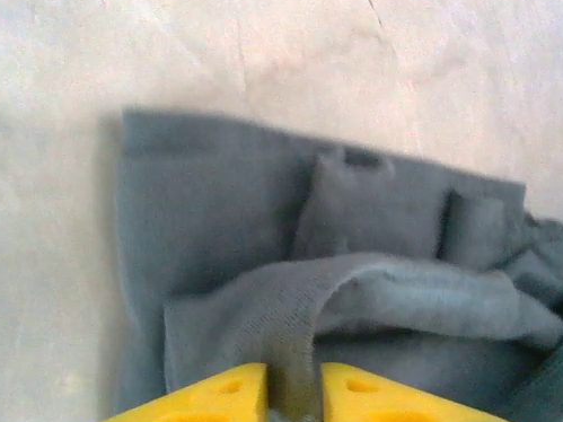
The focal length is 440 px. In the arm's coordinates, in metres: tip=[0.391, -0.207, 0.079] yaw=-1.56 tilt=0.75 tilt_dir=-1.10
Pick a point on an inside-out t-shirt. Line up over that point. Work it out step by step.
Inside-out t-shirt: at (228, 207)
Going straight down, the gripper lands at: (177, 316)
Gap right in the image ≈ 0.014 m
Gap up in the image ≈ 0.033 m
Image right, in the arm's axes = (cos(yaw), sin(yaw)) = (cos(-1.56), sin(-1.56)) = (0.011, -1.000)
Image up, in the arm's axes = (-sin(yaw), cos(yaw)) = (1.000, 0.011)
Move = gap right × image right + gap up × image up = 0.014 × (0.011, -1.000) + 0.033 × (1.000, 0.011) = (0.033, -0.014) m
New position = tip + move = (0.391, -0.207) + (0.033, -0.014) = (0.424, -0.221) m
Length of the move = √(0.033² + (-0.014)²) = 0.036 m
Lined up already (within 0.02 m)? 0.036 ≥ 0.02, so no
